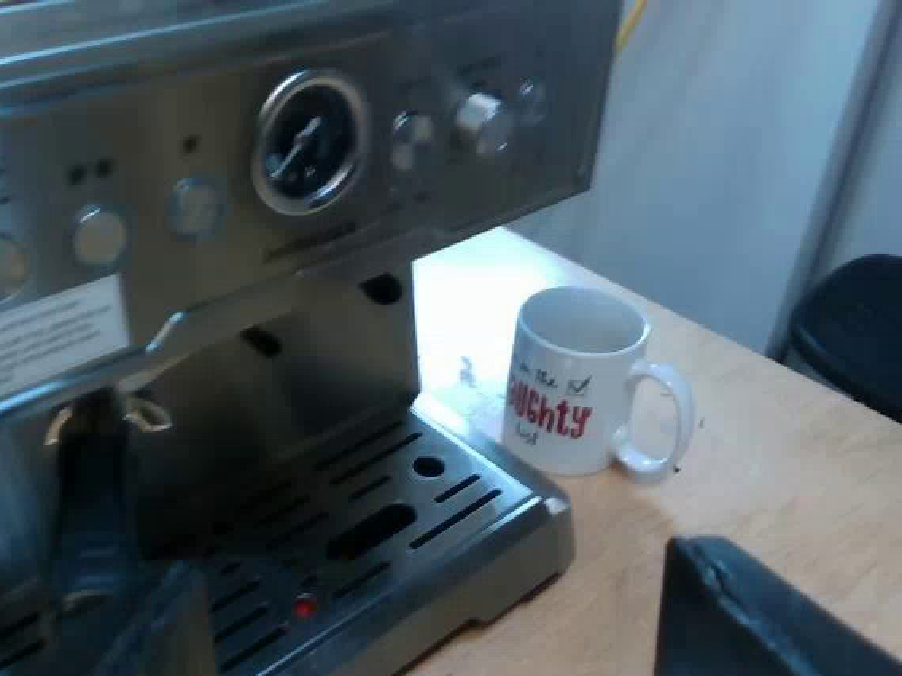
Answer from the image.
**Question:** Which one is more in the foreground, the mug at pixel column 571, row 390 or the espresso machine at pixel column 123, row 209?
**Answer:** Closer: the espresso machine

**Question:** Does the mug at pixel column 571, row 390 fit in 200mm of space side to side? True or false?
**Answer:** true

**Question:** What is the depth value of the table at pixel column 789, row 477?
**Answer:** I'd say 621mm.

